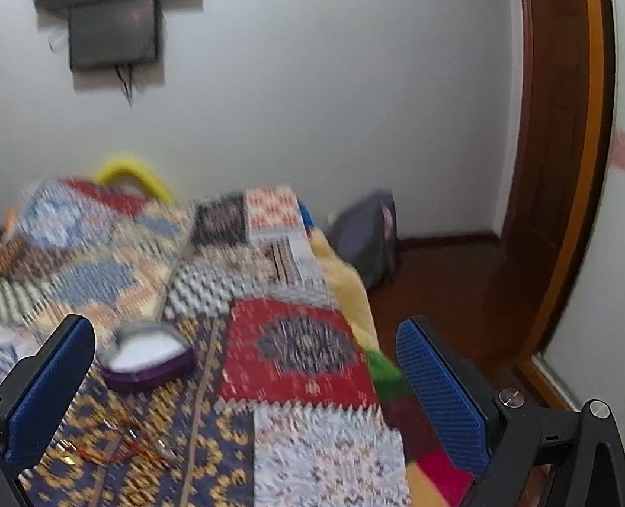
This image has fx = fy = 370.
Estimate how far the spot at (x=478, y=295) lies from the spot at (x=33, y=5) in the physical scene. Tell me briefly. I'd say 8.1 ft.
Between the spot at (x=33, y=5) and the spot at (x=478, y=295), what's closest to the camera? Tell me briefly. The spot at (x=33, y=5) is nearer the lens.
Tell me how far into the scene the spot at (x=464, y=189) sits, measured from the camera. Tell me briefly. Depth: 6.3 ft.
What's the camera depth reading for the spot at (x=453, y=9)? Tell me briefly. It's roughly 4.8 ft from the lens.
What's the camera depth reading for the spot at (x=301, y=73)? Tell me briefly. Estimated at 4.7 ft.
